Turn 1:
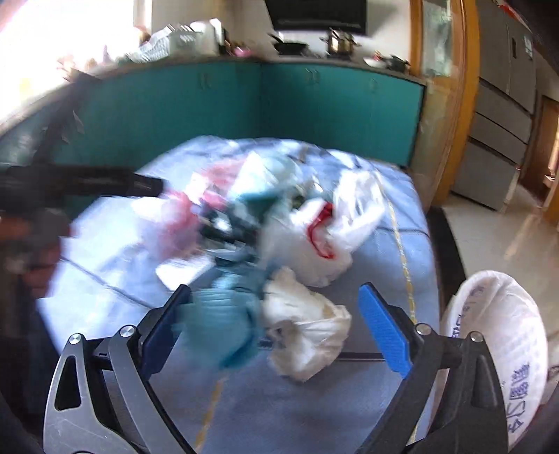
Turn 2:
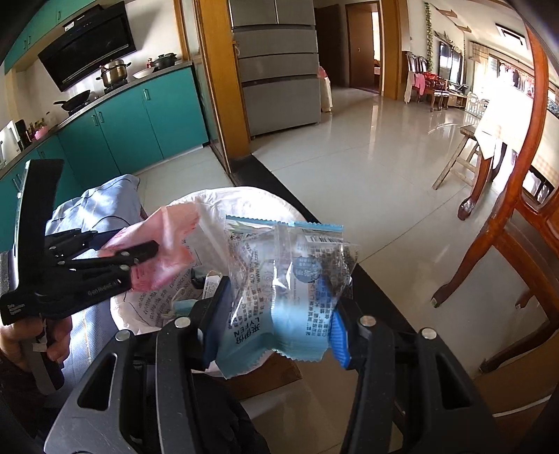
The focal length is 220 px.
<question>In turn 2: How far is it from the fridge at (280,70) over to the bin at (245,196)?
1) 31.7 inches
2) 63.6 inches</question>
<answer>2</answer>
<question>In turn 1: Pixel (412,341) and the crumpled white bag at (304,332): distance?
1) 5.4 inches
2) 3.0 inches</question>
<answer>2</answer>
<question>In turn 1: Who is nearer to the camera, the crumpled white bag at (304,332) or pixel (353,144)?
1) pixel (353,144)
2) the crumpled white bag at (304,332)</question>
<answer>2</answer>
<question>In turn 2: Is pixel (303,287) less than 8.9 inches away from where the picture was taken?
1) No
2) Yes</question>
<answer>2</answer>
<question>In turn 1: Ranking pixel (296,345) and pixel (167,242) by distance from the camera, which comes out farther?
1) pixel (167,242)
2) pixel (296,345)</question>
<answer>1</answer>
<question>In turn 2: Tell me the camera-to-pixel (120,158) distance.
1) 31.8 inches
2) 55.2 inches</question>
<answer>2</answer>
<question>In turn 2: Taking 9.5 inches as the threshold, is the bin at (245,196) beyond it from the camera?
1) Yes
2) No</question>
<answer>1</answer>
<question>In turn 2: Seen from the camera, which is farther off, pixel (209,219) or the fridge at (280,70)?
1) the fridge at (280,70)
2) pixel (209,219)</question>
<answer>1</answer>
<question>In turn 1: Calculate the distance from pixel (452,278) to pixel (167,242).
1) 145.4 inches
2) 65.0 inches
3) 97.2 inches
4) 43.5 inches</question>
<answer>4</answer>
